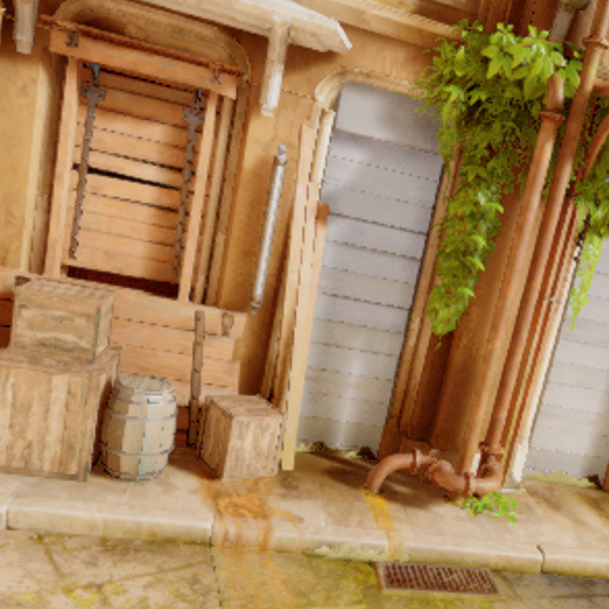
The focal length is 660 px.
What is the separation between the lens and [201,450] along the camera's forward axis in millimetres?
6718

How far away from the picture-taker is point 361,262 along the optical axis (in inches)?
279

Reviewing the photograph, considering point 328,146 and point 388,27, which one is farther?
point 328,146

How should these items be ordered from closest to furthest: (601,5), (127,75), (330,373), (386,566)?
(386,566)
(601,5)
(127,75)
(330,373)

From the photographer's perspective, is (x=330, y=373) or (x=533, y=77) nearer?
(x=533, y=77)

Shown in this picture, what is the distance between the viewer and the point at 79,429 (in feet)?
19.5

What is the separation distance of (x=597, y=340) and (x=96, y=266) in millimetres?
5465

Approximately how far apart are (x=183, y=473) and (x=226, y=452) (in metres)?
0.50

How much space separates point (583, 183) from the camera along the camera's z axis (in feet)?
21.3

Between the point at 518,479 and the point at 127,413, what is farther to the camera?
the point at 518,479

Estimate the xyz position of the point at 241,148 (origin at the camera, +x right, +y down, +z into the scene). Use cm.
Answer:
(-53, -146, 665)

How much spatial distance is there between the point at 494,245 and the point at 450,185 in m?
0.80

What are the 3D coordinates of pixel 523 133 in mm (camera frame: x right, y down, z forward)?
(2159, -1667, 6346)

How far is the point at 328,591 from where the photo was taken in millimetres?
5067

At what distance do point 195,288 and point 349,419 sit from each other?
2149 millimetres

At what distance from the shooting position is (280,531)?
5552 millimetres

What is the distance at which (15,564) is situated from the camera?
4994 millimetres

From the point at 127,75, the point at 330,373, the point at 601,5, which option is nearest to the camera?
the point at 601,5

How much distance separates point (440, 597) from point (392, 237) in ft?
12.0

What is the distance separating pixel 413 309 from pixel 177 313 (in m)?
2.41

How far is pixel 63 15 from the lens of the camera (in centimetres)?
647

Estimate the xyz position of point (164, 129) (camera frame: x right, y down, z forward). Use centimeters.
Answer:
(-123, -161, 673)

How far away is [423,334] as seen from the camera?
280 inches
